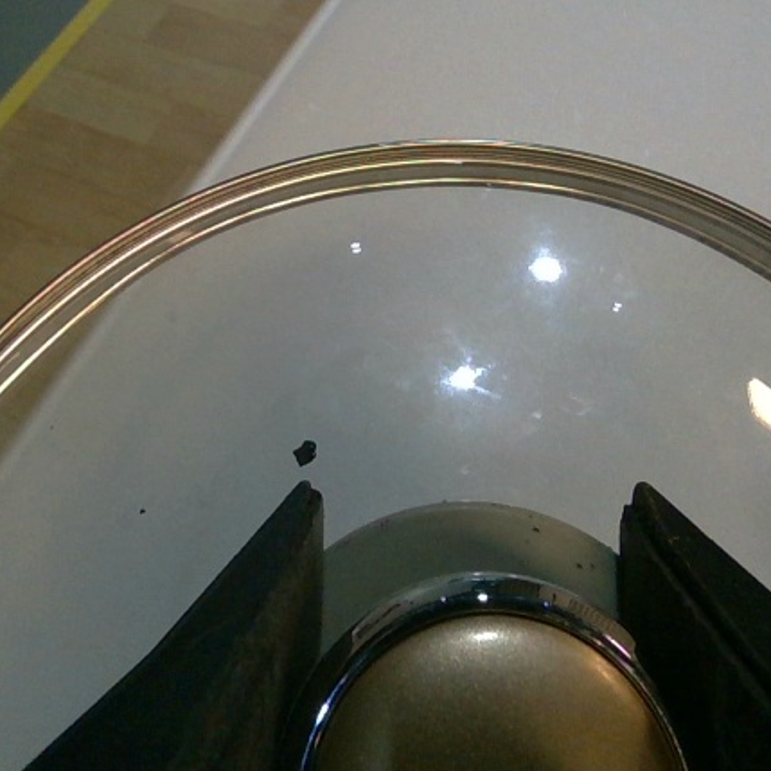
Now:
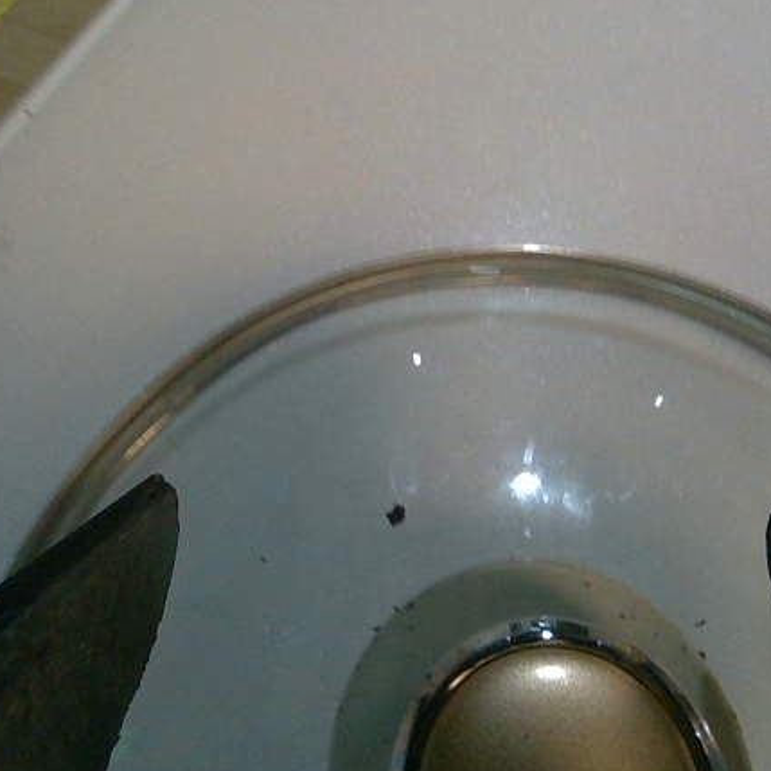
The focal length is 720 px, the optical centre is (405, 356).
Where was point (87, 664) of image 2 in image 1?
on the gripper
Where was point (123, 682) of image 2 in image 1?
on the gripper
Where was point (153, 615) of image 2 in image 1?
on the gripper
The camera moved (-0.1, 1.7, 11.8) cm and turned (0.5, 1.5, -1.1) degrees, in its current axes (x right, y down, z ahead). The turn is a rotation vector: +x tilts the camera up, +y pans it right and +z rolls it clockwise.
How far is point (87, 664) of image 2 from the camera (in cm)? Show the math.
Same point in image 1: it moves with the camera, so can't triangulate
Depth ≈ 7.8 cm
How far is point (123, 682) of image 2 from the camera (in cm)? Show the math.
Same point in image 1: it moves with the camera, so can't triangulate
Depth ≈ 8.7 cm
